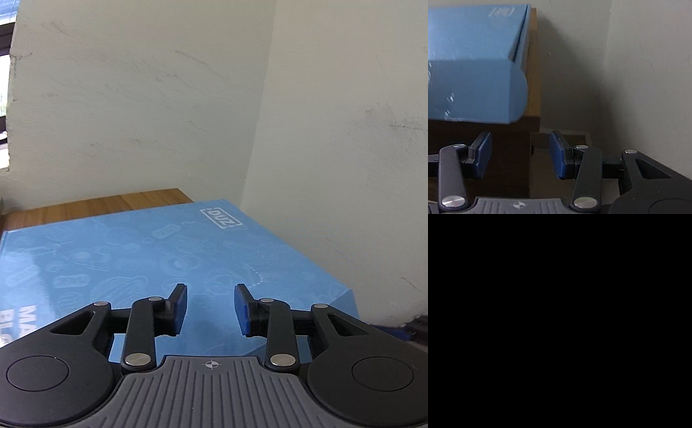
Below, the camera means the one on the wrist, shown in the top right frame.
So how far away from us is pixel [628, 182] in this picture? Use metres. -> 0.074 metres
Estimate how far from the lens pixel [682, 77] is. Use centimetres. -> 27.4 centimetres
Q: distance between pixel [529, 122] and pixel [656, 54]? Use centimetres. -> 25.0 centimetres
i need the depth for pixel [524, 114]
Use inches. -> 8.7 inches
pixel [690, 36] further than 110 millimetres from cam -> yes
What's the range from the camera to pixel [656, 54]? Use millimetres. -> 348 millimetres
